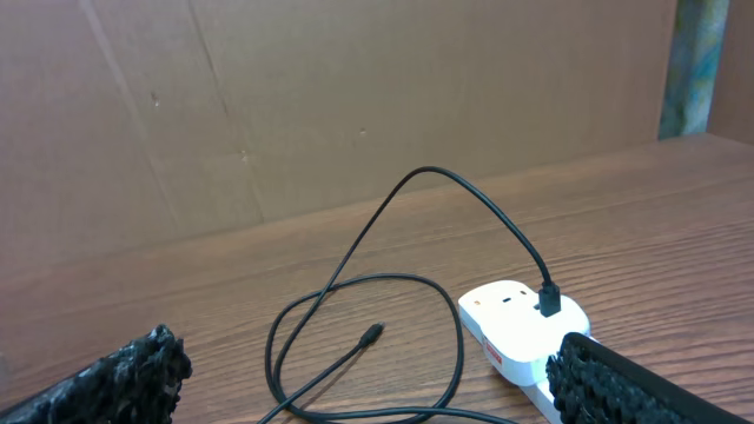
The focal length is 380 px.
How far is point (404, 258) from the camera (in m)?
0.462
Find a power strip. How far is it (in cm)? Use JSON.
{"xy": [518, 330], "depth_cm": 25.7}
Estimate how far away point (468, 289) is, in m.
0.387
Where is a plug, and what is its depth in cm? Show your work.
Pixel: (549, 302)
Opposite edges: (549, 280), (549, 316)
Size in pixels = 316 - 280 = 36 px
True size ≈ 2.5 cm
Distance = focal length · true size / size in pixels = 380 · 2.5 / 36 = 26.4 cm
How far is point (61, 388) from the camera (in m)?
0.065
